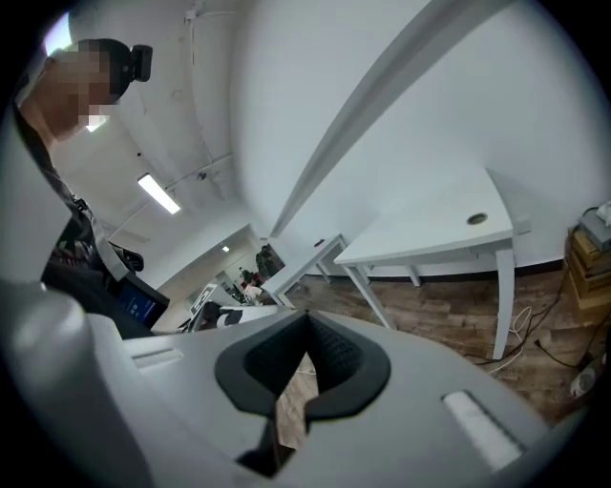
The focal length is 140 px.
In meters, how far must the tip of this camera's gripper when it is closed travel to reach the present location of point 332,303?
1.91

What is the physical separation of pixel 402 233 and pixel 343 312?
4.188 feet

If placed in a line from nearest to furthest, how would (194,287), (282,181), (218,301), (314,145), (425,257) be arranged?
(218,301) < (425,257) < (314,145) < (282,181) < (194,287)

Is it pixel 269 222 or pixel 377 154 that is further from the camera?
pixel 269 222

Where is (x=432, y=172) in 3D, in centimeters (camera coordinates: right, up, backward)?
(70.5, 38.6, -61.4)

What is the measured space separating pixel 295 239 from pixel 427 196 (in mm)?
2331

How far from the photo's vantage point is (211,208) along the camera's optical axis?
3369mm

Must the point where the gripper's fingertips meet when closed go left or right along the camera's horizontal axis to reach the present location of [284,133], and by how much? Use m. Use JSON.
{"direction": "left", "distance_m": 0.211}

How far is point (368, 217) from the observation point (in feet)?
3.92

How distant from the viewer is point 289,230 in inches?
107.72

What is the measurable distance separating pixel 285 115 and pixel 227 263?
173.19 inches

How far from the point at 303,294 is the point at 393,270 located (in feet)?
6.12

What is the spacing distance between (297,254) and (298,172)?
7.035ft

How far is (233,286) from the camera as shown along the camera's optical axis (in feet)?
13.59

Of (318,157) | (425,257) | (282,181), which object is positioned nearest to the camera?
(425,257)

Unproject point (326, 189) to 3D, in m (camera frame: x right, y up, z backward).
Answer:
(0.189, 0.510, -1.379)

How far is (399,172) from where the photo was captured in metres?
0.78

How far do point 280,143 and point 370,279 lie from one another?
1820mm

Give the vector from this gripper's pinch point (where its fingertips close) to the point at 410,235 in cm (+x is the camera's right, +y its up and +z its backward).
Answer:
(40.0, 7.0, -37.5)

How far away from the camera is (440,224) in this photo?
386 millimetres

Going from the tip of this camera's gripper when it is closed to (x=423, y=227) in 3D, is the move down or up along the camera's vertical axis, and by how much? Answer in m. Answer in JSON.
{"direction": "up", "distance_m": 0.102}

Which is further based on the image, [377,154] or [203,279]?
[203,279]

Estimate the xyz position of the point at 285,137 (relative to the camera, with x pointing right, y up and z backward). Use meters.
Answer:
(-0.201, 0.938, -1.144)

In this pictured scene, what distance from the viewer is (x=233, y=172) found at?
112.32 inches

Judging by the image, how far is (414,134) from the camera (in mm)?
571

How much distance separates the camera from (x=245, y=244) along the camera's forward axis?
4.53 meters

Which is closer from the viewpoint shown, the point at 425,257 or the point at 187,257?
the point at 425,257
